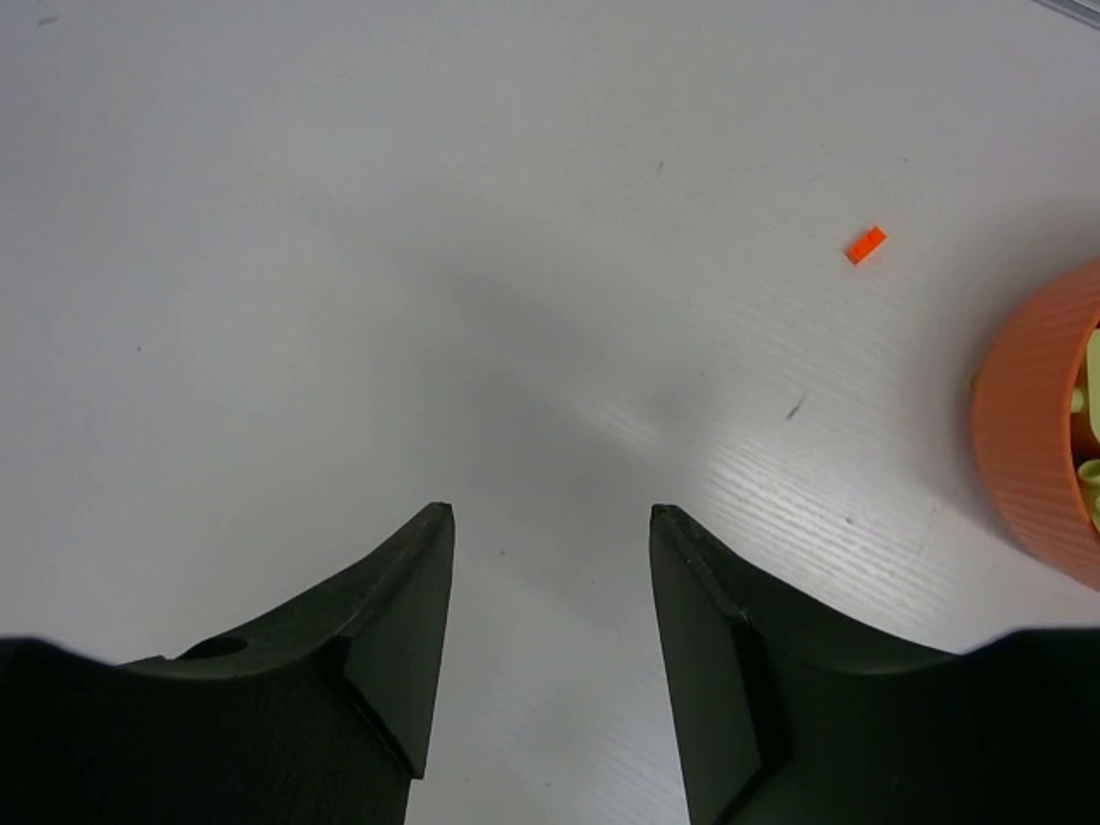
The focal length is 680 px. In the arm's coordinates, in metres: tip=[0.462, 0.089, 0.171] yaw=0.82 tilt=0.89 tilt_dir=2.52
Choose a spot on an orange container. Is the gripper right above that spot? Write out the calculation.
Orange container: at (1033, 361)
Going straight down, the gripper lands at: (615, 475)
Gap right in the picture ≈ 0.157 m
Gap up in the picture ≈ 0.045 m
Picture right, in the arm's axes = (cos(yaw), sin(yaw)) = (cos(0.82), sin(0.82)) = (0.682, 0.731)
Picture up, in the arm's axes = (-sin(yaw), cos(yaw)) = (-0.731, 0.682)
Move = gap right × picture right + gap up × picture up = 0.157 × (0.682, 0.731) + 0.045 × (-0.731, 0.682) = (0.074, 0.145) m
New position = tip + move = (0.462, 0.089) + (0.074, 0.145) = (0.536, 0.234) m
Distance to move = √(0.074² + 0.145²) = 0.163 m
Lined up (within 0.02 m)? 0.163 ≥ 0.02, so no
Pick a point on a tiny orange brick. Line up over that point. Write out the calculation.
Tiny orange brick: at (856, 253)
Going straight down, the gripper lands at: (615, 475)
Gap right in the picture ≈ 0.112 m
Gap up in the picture ≈ 0.102 m
Picture right, in the arm's axes = (cos(yaw), sin(yaw)) = (cos(0.82), sin(0.82)) = (0.682, 0.731)
Picture up, in the arm's axes = (-sin(yaw), cos(yaw)) = (-0.731, 0.682)
Move = gap right × picture right + gap up × picture up = 0.112 × (0.682, 0.731) + 0.102 × (-0.731, 0.682) = (0.002, 0.151) m
New position = tip + move = (0.462, 0.089) + (0.002, 0.151) = (0.464, 0.240) m
Distance to move = √(0.002² + 0.151²) = 0.151 m
Lined up to begin with (within 0.02 m)? 0.151 ≥ 0.02, so no
